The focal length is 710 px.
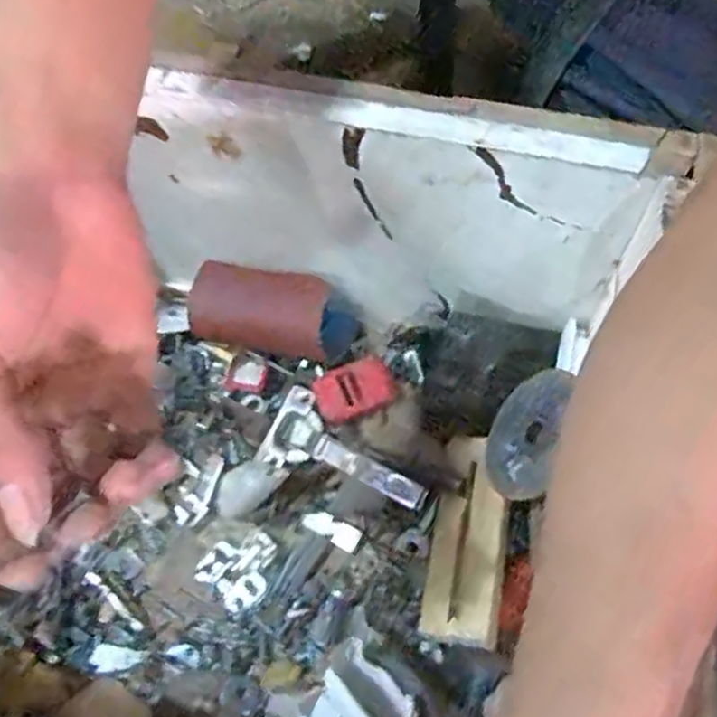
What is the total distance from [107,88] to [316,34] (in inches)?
22.45

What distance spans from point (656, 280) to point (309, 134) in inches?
7.83

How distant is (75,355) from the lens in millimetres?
263

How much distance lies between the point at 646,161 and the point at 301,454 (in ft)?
0.91

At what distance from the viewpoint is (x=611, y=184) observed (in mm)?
351

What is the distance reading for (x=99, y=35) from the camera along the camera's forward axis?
252 mm

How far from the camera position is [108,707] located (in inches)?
17.58

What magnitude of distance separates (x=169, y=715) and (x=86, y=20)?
39.2cm

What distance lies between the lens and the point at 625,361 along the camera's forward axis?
260mm

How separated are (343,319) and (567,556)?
318 millimetres

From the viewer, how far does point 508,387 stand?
0.48 meters

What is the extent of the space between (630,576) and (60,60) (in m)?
0.25

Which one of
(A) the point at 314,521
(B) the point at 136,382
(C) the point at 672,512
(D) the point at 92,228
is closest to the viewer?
(C) the point at 672,512

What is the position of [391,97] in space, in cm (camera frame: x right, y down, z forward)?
(1.8, -13.9, 37.5)

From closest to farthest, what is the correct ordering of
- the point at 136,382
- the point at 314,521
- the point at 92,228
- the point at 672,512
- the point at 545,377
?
the point at 672,512
the point at 92,228
the point at 136,382
the point at 545,377
the point at 314,521

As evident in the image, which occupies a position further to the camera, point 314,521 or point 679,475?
point 314,521

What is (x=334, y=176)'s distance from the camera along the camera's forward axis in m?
0.40

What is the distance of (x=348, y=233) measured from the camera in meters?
0.45

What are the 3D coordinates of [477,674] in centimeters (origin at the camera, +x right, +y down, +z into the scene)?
(6.7, 17.5, 39.4)

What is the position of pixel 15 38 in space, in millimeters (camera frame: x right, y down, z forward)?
(-116, -109, 245)

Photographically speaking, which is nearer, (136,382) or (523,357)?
(136,382)

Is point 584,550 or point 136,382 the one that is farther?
point 136,382

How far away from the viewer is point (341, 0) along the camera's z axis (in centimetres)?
77.8
